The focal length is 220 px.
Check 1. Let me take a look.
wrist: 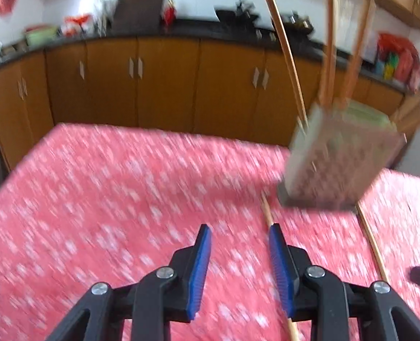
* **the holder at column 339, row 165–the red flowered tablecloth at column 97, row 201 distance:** 30.3 centimetres
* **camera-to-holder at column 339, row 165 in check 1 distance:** 23.2 centimetres
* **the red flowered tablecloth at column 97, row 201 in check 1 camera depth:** 25.6 centimetres
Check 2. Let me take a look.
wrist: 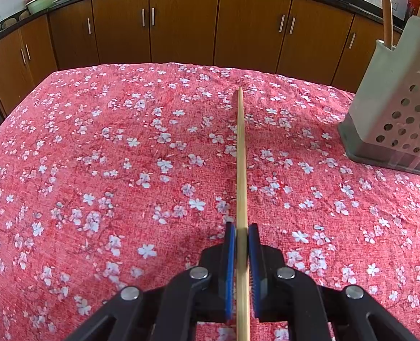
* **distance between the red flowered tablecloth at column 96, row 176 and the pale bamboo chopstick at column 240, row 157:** 11.0 centimetres
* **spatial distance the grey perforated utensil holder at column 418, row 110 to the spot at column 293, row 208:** 13.8 centimetres
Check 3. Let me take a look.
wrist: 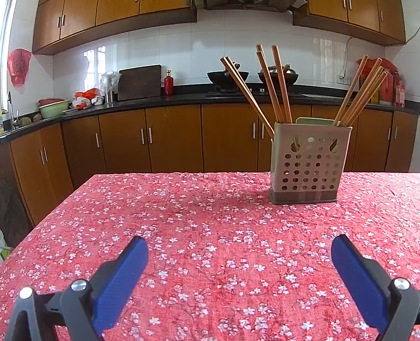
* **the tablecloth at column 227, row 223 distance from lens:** 33.0 centimetres
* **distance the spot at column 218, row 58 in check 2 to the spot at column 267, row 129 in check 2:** 116.4 centimetres
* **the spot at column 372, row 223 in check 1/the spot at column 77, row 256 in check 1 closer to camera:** the spot at column 77, row 256 in check 1
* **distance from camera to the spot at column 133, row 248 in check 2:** 12.1 centimetres
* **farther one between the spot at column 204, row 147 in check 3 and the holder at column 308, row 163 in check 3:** the spot at column 204, row 147 in check 3
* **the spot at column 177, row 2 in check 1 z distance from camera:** 137.7 centimetres
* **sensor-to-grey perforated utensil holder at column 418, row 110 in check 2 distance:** 11.6 centimetres
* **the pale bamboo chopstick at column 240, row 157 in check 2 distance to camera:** 16.2 centimetres
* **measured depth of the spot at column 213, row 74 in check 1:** 123.6 centimetres
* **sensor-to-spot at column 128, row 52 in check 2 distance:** 116.6 centimetres
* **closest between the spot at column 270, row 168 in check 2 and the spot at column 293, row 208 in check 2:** the spot at column 293, row 208 in check 2
